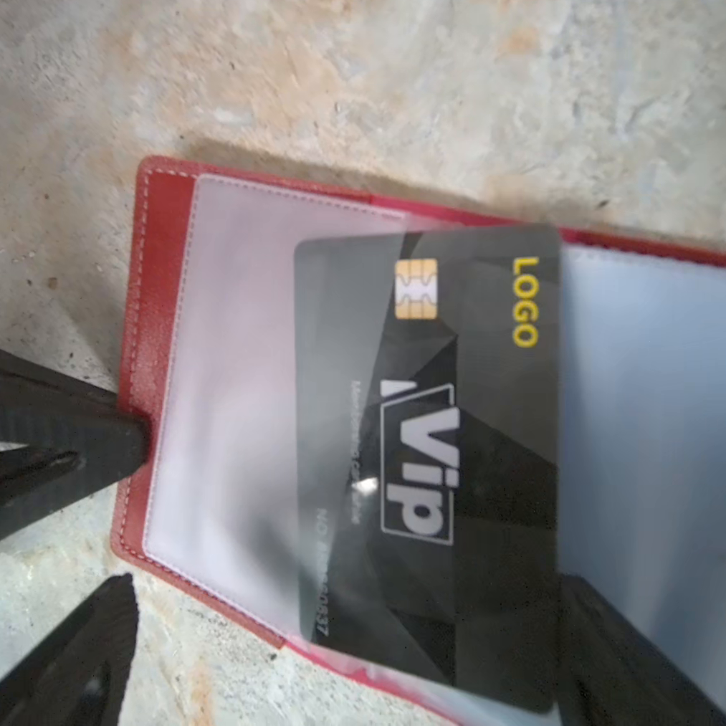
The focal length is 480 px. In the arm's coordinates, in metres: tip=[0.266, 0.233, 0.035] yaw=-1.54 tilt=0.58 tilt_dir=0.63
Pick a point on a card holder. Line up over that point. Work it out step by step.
Card holder: at (163, 282)
Going straight down, the gripper lands at: (345, 587)
Gap right in the image ~ -0.049 m
Gap up in the image ~ 0.063 m
Image right, in the arm's axes = (cos(yaw), sin(yaw)) = (cos(-1.54), sin(-1.54)) = (0.031, -1.000)
Image up, in the arm's axes = (-sin(yaw), cos(yaw)) = (1.000, 0.031)
Move = gap right * image right + gap up * image up = -0.049 * (0.031, -1.000) + 0.063 * (1.000, 0.031) = (0.061, 0.051) m
Target = tip + move = (0.266, 0.233) + (0.061, 0.051) = (0.327, 0.284) m
Length of the move = sqrt(0.061**2 + 0.051**2) = 0.080 m
Lined up already (within 0.02 m)? 0.080 >= 0.02, so no
